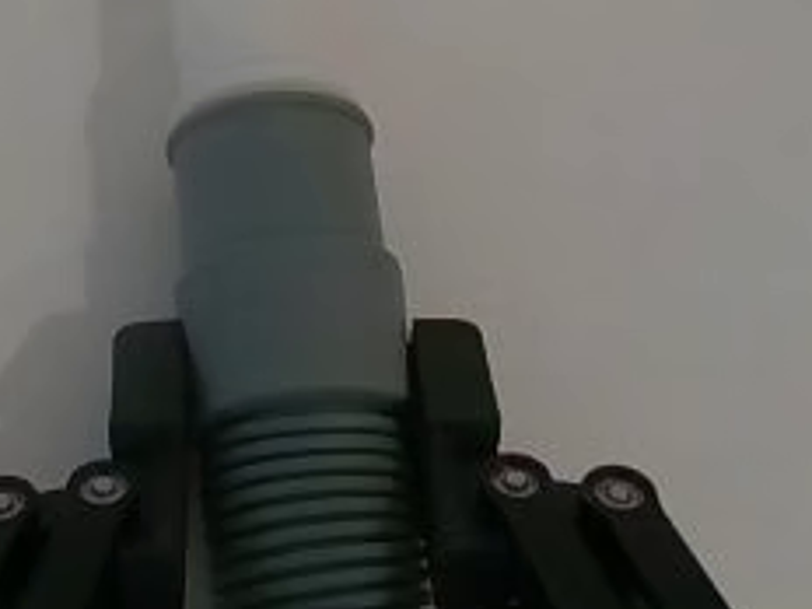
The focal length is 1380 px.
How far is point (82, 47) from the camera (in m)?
0.20
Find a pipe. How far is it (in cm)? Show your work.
Pixel: (309, 551)
Opposite edges: (201, 386), (403, 366)
Size in the image = sqrt((403 - 201)^2 + (386 - 366)^2) = 203 px
True size ≈ 2.4 cm
Distance from the camera = focal length * true size / size in the image = 1380 * 2.4 / 203 = 16.3 cm
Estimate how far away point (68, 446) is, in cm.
17.2
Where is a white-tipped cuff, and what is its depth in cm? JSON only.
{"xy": [281, 208], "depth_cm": 16.7}
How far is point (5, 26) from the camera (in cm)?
19.5
